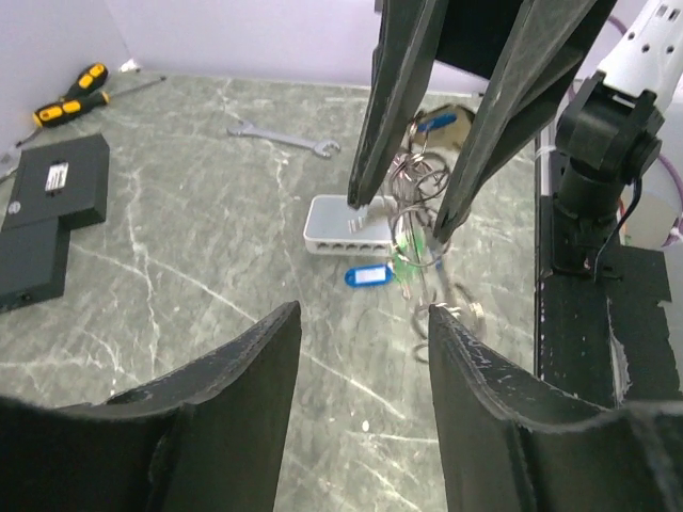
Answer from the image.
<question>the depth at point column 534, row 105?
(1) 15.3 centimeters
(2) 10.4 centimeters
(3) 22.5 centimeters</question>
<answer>(1)</answer>
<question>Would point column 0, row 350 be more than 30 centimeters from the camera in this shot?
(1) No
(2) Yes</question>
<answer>(2)</answer>
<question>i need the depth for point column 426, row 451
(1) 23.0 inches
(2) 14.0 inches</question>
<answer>(2)</answer>
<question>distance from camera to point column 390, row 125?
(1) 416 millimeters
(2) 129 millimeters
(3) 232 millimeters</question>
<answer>(2)</answer>
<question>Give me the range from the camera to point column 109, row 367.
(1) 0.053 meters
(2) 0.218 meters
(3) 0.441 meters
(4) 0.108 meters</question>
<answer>(3)</answer>
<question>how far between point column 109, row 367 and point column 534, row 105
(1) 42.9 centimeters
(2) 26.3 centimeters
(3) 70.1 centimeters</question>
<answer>(1)</answer>
